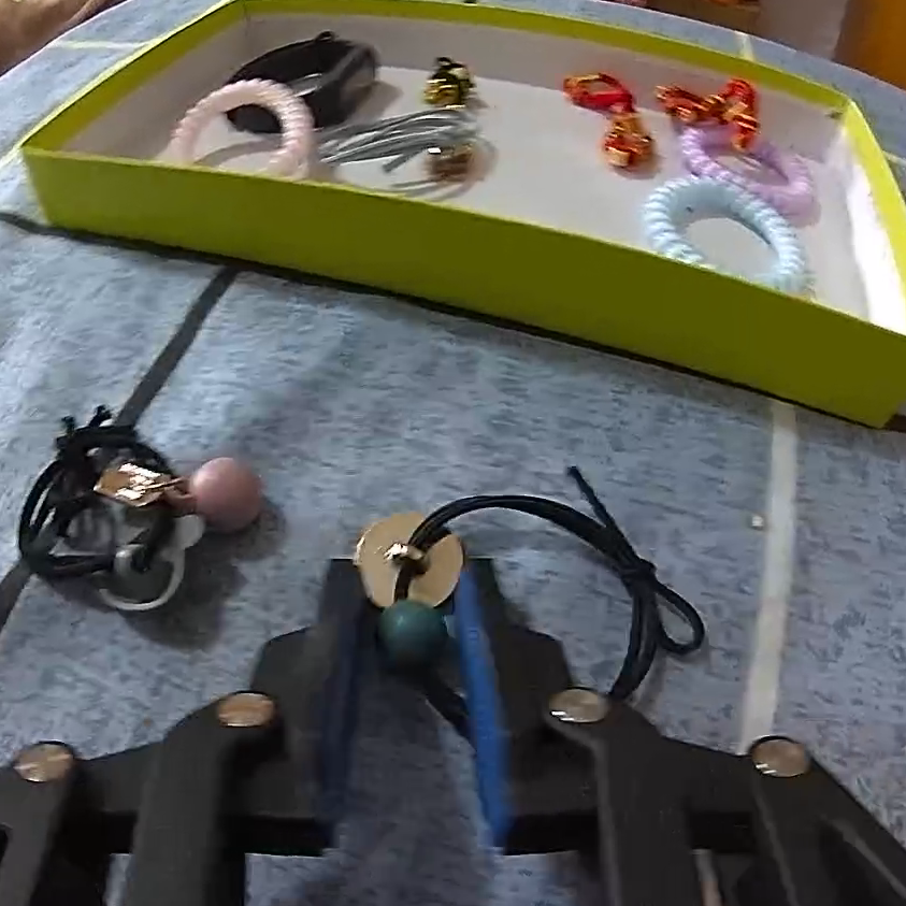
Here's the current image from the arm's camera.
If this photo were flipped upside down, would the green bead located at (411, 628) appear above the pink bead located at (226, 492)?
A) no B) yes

B

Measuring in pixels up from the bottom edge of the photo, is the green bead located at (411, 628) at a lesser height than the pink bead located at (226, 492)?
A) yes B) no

A

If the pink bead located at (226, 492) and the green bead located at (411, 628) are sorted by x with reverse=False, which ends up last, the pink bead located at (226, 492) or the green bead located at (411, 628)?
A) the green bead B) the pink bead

A

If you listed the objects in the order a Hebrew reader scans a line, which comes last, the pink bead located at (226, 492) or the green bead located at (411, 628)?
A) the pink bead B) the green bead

A

